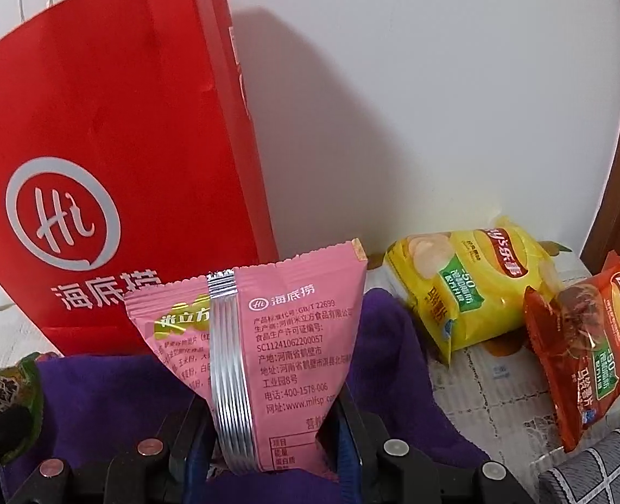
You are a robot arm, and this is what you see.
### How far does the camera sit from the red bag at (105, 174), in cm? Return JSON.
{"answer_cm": 14.7}

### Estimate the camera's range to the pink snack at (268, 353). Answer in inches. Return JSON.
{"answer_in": 3.3}

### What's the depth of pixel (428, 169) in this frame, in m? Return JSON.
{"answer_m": 0.306}

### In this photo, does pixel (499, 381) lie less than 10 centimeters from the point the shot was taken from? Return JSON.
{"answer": false}

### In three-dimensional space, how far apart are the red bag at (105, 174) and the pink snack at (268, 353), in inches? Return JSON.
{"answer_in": 5.2}

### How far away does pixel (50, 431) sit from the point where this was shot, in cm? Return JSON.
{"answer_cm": 18.6}

